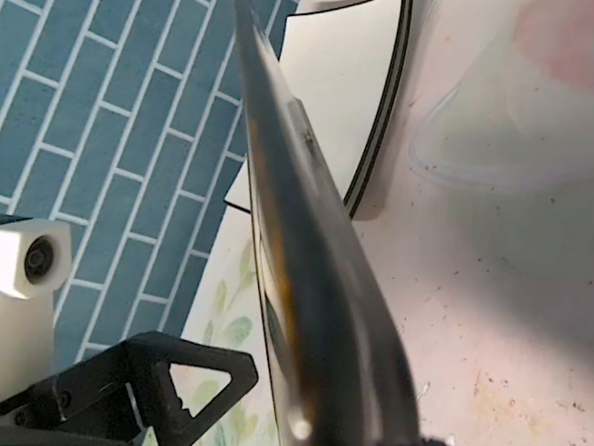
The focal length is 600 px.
Who's farther from the camera here, the point at (541,402) or the point at (212,204)?
[A] the point at (212,204)
[B] the point at (541,402)
A
Who's farther from the camera here, the point at (197,279) or the point at (593,150)?
[A] the point at (197,279)
[B] the point at (593,150)
A
Give the depth of the point at (490,392) relative to the camera.
[A] 76.1 cm
[B] 37.9 cm
B
What is the distance between the camera and the point at (109,365)?
[A] 33.6 cm
[B] 57.2 cm
A
Along the viewing direction, how far away is the point at (545,306)?
[A] 69.3 cm
[B] 35.8 cm
B
